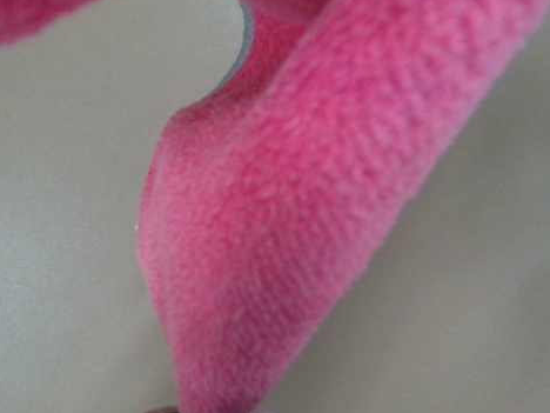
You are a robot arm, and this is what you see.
- the fuzzy pink-red fleece towel at pixel (301,201) z-depth: 0.086 m.
- pixel (194,314) depth from viewpoint: 0.107 m.
- Euclidean distance the fuzzy pink-red fleece towel at pixel (301,201) to pixel (306,79): 0.022 m.
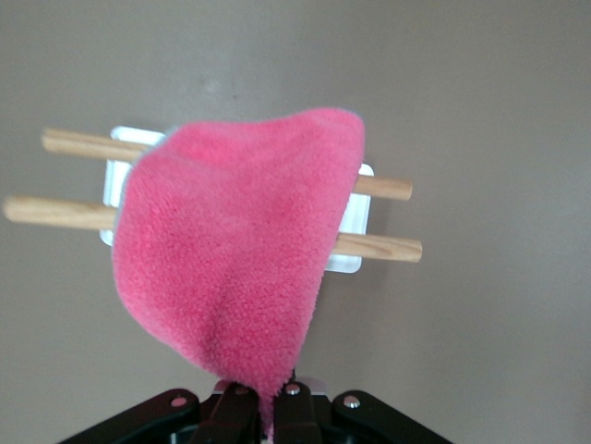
- the towel at pixel (231,251) z-depth: 0.161 m.
- pixel (197,226) depth from viewpoint: 0.163 m.
- Euclidean distance the towel at pixel (231,251) to pixel (410,389): 0.304 m.
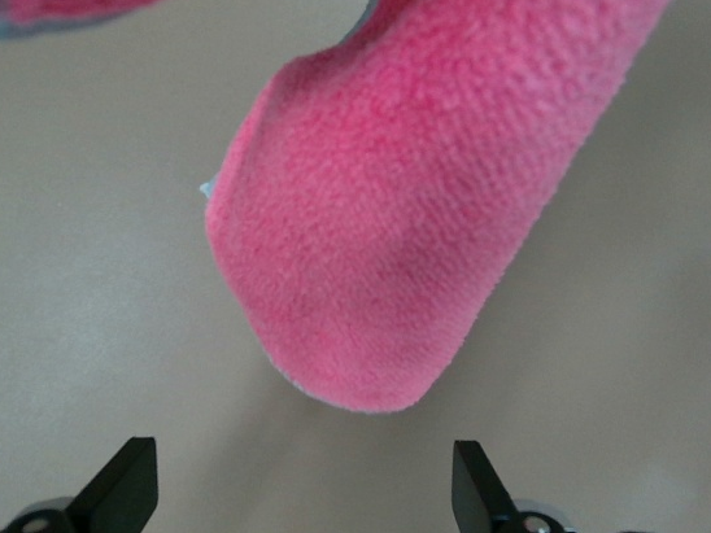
- the towel at pixel (413,202) z-depth: 0.098 m.
- pixel (444,230) depth from viewpoint: 0.100 m.
- Euclidean distance the towel at pixel (413,202) to pixel (444,230): 0.009 m.
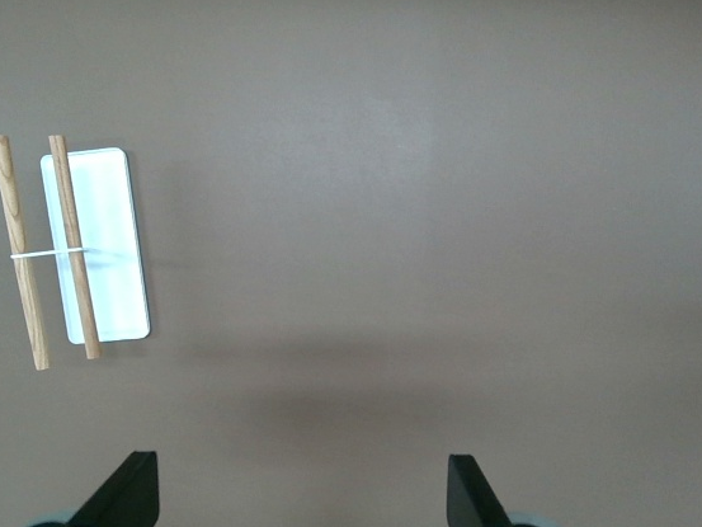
- pixel (438,313) z-depth: 0.629 m.
- pixel (254,13) depth from viewpoint: 0.594 m.
- Euclidean distance pixel (438,313) to pixel (196,155): 0.363 m.
